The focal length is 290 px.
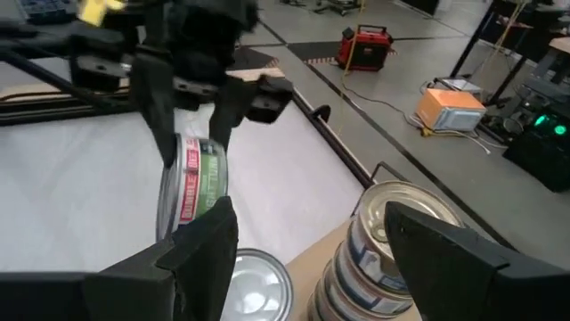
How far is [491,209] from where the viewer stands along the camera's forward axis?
6.332 ft

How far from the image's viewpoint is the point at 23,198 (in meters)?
0.512

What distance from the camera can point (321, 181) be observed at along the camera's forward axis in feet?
2.187

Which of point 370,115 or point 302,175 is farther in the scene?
point 370,115

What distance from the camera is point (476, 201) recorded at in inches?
77.14

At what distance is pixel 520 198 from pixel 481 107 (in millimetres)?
834

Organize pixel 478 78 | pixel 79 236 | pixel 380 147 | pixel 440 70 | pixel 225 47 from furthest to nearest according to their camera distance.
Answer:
pixel 440 70
pixel 478 78
pixel 380 147
pixel 79 236
pixel 225 47

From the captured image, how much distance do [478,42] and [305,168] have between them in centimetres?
404.6

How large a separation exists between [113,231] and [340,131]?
6.511ft

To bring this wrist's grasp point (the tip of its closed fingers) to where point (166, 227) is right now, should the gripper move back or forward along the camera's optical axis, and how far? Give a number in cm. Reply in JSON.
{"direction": "forward", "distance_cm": 6.6}

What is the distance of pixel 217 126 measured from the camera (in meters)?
0.228

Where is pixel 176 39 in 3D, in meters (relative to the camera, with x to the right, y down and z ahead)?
(-0.087, -0.095, 0.223)

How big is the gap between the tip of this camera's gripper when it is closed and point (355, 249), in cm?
14.7

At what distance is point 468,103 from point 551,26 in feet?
2.796

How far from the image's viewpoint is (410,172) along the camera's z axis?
6.823 feet

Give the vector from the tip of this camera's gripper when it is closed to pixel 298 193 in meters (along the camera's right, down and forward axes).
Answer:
(0.011, 0.051, 0.516)

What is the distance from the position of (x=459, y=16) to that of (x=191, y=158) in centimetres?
646.6

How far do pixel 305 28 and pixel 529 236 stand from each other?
133.51 inches

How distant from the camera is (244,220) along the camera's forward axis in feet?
1.818

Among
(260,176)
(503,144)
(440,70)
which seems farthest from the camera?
(440,70)

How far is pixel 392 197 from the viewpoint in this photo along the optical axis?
0.245m

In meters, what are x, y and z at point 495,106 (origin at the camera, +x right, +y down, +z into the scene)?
(2.054, -0.550, 2.833)

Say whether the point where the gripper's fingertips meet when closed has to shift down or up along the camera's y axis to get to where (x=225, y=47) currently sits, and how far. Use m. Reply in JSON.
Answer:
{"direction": "up", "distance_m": 0.115}

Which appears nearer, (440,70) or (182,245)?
(182,245)

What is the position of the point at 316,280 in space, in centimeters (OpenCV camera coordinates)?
(4.3, 18.0, 43.9)

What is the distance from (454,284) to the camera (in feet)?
0.225

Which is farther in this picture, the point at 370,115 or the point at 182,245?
the point at 370,115
